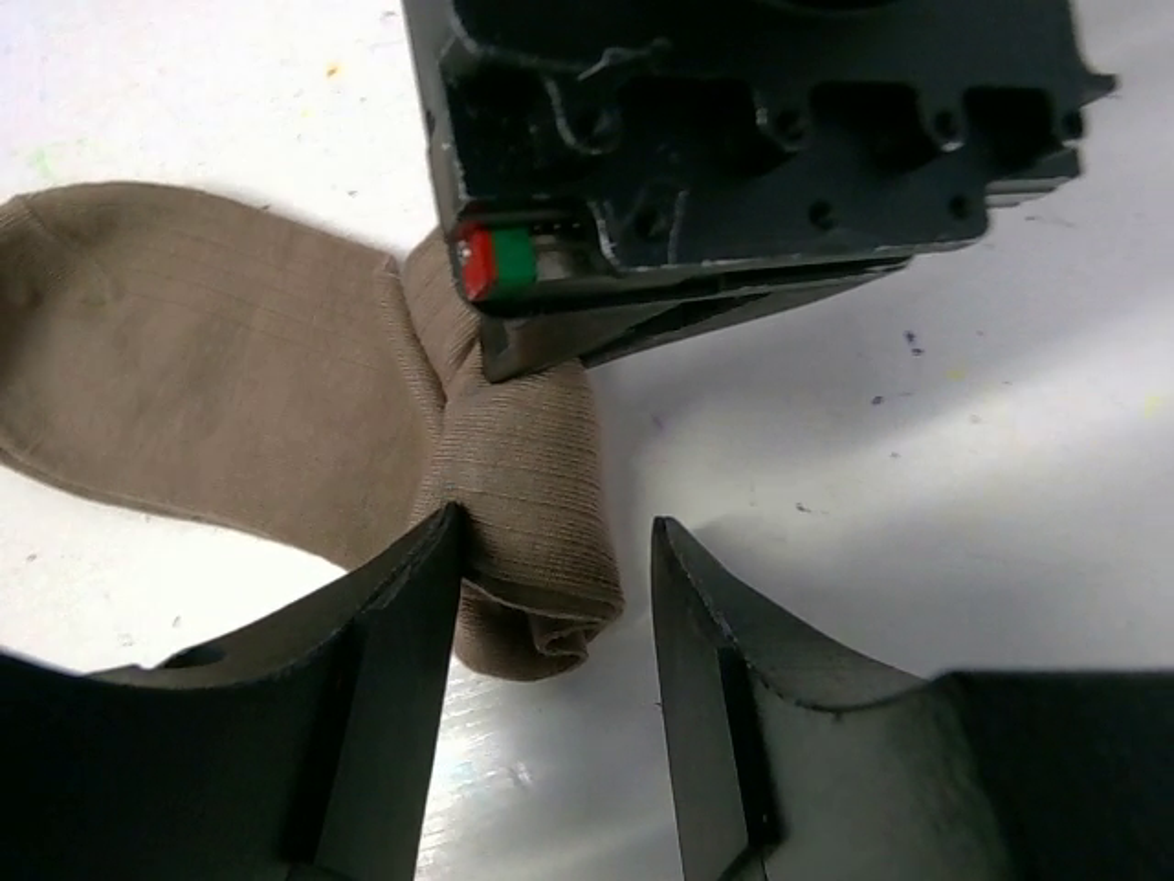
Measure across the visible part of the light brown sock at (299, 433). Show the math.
Real size ≈ 7.9 cm
Endpoints: (256, 533), (379, 252)
Apparent size = √((379 − 256)² + (533 − 252)²) = 307 px
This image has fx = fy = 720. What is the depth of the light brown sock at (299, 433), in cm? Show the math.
Distance from the camera = focal length × real size / apparent size = 720 × 7.9 / 307 = 18.5 cm
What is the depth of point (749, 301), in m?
0.096
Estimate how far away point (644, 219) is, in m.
0.066
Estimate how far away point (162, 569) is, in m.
0.184
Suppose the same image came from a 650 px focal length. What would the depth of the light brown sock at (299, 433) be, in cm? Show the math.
Distance from the camera = focal length × real size / apparent size = 650 × 7.9 / 307 = 16.7 cm
